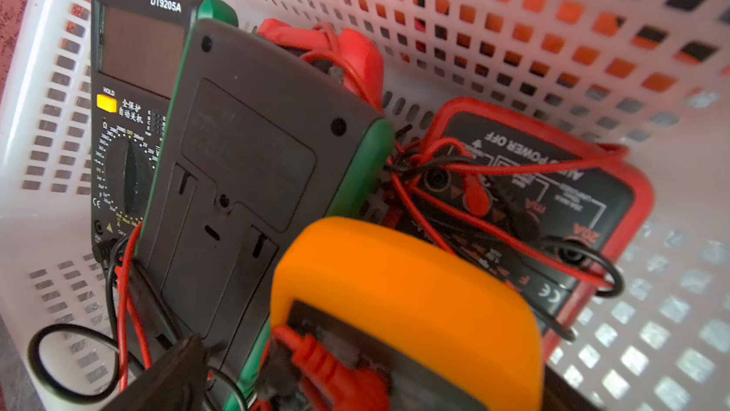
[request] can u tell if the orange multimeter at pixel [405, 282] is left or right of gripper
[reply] right
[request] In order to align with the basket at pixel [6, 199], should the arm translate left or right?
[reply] left
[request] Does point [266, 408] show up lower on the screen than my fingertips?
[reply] yes
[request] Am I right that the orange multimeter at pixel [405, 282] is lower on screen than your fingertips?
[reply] no
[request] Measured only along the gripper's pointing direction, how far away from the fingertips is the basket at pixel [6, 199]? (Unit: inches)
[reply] 4 inches
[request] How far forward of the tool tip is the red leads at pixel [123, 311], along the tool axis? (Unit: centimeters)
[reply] 3 centimeters
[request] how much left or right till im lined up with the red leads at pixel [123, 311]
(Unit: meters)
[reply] 0.10 meters left
